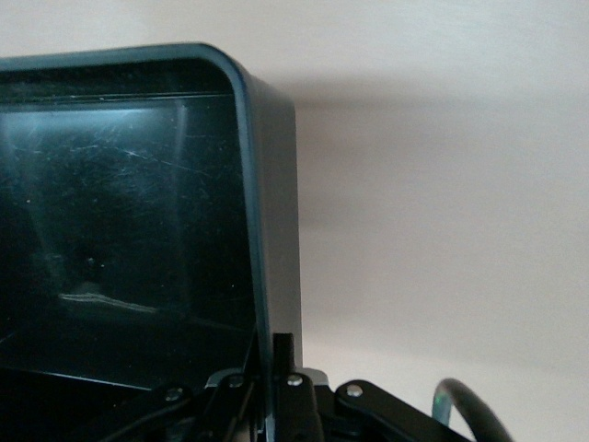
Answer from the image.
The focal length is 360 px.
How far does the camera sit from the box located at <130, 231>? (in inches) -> It's roughly 9 inches from the lens.
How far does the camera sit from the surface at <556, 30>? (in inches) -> It's roughly 10 inches from the lens.
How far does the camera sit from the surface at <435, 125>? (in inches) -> It's roughly 11 inches from the lens.
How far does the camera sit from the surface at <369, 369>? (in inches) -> It's roughly 16 inches from the lens.
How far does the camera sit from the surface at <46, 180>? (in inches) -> It's roughly 9 inches from the lens.
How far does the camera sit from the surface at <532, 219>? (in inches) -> It's roughly 12 inches from the lens.
